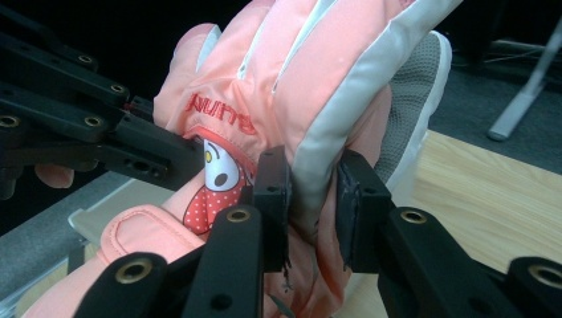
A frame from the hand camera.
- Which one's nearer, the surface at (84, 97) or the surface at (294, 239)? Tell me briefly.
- The surface at (294, 239) is in front.
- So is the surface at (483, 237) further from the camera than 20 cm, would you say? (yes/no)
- Yes.
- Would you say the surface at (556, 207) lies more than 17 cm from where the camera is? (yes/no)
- Yes.
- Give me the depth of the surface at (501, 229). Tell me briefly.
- 34.2 cm.
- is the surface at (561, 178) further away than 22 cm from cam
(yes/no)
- Yes.
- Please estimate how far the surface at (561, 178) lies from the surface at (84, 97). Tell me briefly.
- They're about 52.3 cm apart.
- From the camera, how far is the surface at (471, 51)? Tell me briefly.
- Looks like 154.6 cm.
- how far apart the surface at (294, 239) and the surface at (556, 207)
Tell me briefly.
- Roughly 42.3 cm.
